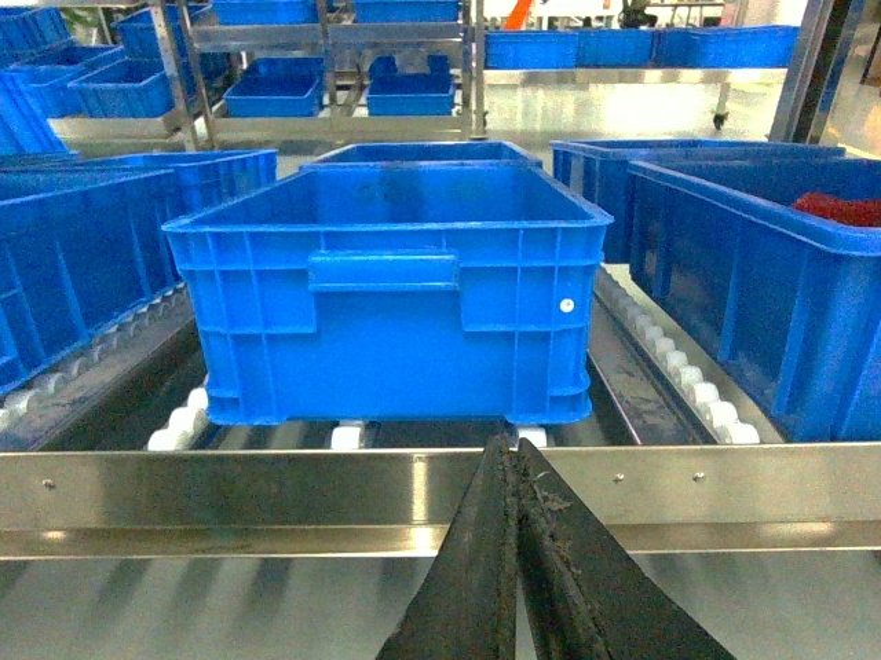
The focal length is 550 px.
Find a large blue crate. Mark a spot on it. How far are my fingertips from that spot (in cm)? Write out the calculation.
Where the fingertips would meet: pixel (499, 466), depth: about 10.1 cm
Large blue crate: pixel (362, 292), depth: about 39.8 cm
Forward = object depth - fingertip depth = 39.8 - 10.1 = 29.7 cm
Right of the fingertips: about -7.2 cm
Down from the fingertips: about -5.9 cm
Total distance = sqrt(forward^2 + right^2 + down^2) = sqrt(29.7^2 + (-7.2)^2 + (-5.9)^2) = 31.1 cm
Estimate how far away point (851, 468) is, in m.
0.385
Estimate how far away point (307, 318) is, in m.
0.406
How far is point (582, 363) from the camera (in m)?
0.426
